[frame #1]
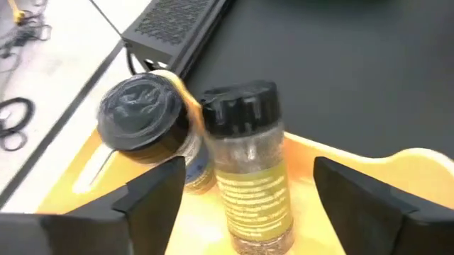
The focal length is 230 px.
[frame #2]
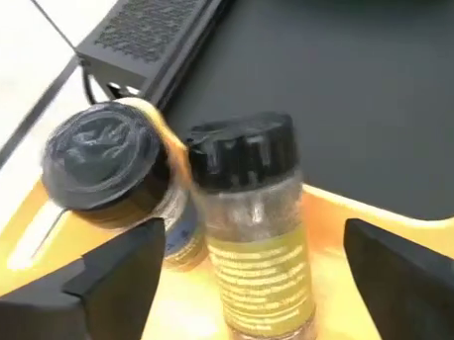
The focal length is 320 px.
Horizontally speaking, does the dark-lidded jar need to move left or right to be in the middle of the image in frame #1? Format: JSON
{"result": "right"}
